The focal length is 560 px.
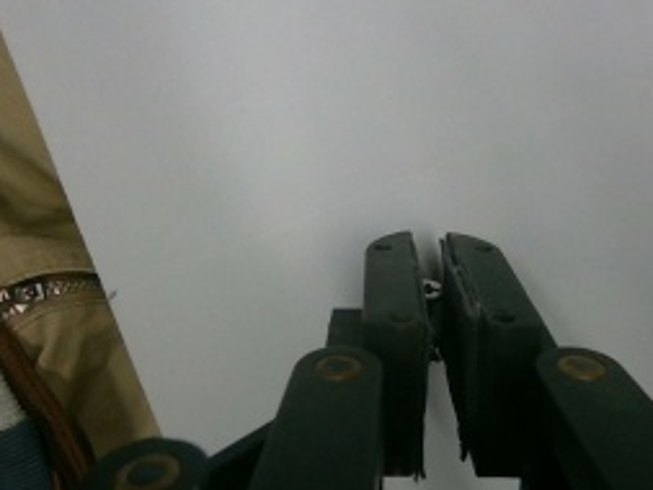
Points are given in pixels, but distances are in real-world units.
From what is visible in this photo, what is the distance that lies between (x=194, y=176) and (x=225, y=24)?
33mm

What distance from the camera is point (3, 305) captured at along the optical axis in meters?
0.194

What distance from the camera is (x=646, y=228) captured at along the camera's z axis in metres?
0.105

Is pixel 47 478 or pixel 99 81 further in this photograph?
pixel 47 478

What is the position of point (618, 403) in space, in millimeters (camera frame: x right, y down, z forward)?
(33, 18, 60)

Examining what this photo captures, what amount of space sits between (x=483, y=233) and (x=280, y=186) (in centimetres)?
4.3

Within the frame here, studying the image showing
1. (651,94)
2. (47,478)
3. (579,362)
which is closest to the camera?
(579,362)

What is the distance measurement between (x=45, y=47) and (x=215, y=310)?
6.8 centimetres

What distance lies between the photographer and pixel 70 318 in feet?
0.649

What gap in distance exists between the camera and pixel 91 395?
0.210 meters

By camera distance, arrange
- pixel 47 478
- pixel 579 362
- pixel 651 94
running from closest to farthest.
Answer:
pixel 579 362 < pixel 651 94 < pixel 47 478

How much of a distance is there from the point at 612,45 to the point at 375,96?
0.049 metres

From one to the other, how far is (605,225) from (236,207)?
76 mm

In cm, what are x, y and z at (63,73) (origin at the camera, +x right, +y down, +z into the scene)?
(-5.6, -3.7, 12.6)

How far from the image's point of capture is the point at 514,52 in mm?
110

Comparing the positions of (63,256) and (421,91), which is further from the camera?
(63,256)

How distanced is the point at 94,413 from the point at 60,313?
4.2 centimetres

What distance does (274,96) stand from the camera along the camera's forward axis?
0.119 m

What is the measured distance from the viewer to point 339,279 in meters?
0.116

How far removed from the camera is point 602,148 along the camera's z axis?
10.7 cm

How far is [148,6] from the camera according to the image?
0.123 metres

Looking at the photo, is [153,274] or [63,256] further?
[63,256]

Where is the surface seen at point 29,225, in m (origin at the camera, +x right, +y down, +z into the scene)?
(-0.106, -0.007, 0.212)
